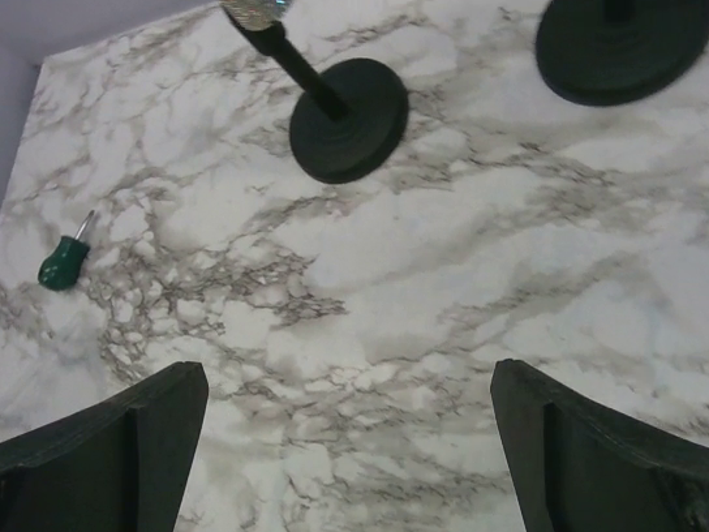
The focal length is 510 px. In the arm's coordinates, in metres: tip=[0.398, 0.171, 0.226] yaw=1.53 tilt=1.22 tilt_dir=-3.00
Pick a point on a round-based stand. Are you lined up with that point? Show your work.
Round-based stand: at (613, 48)
Spot straight below the gripper: (502, 423)
Error right in the picture ≈ 0.099 m
Error up in the picture ≈ 0.233 m
Picture right, in the arm's axes = (cos(yaw), sin(yaw)) = (cos(1.53), sin(1.53)) = (0.041, 0.999)
Picture up, in the arm's axes = (-sin(yaw), cos(yaw)) = (-0.999, 0.041)
Move = error right · picture right + error up · picture up = 0.099 · (0.041, 0.999) + 0.233 · (-0.999, 0.041) = (-0.229, 0.108) m
Target = tip + move = (0.398, 0.171) + (-0.229, 0.108) = (0.169, 0.279) m
Length of the move = √((-0.229)² + 0.108²) = 0.253 m
Lined up (within 0.02 m)? 0.253 ≥ 0.02, so no
